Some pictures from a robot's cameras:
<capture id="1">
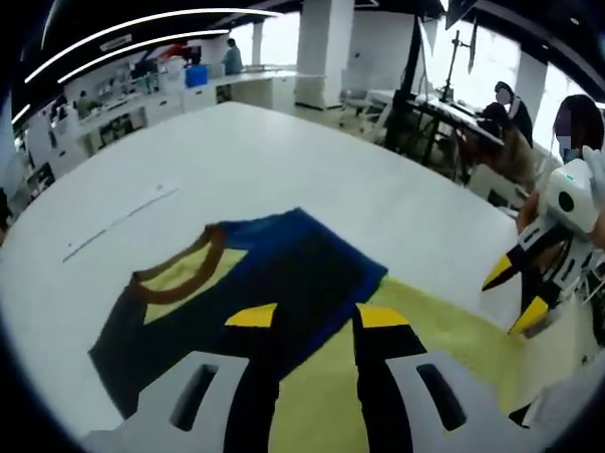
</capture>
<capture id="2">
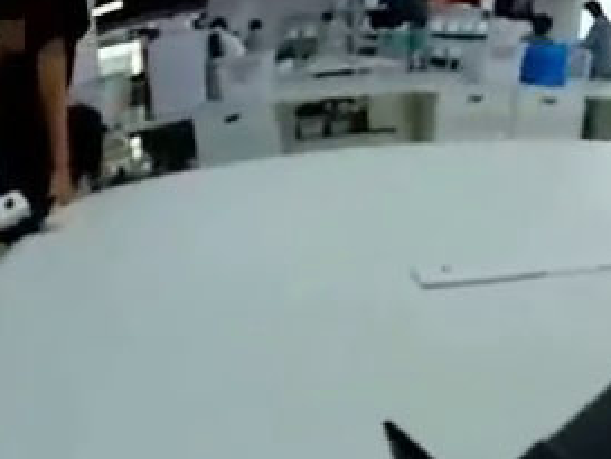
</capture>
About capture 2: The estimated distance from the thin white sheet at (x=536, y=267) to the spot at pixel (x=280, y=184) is 48.4 cm.
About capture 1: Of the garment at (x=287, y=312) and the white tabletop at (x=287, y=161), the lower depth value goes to the garment.
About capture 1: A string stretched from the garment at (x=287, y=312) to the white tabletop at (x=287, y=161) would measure 30.1 cm.
